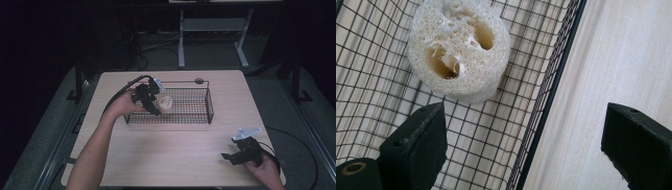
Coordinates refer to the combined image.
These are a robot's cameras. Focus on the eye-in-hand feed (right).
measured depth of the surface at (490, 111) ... 0.21 meters
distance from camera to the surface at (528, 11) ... 0.22 meters
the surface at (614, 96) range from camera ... 0.21 meters
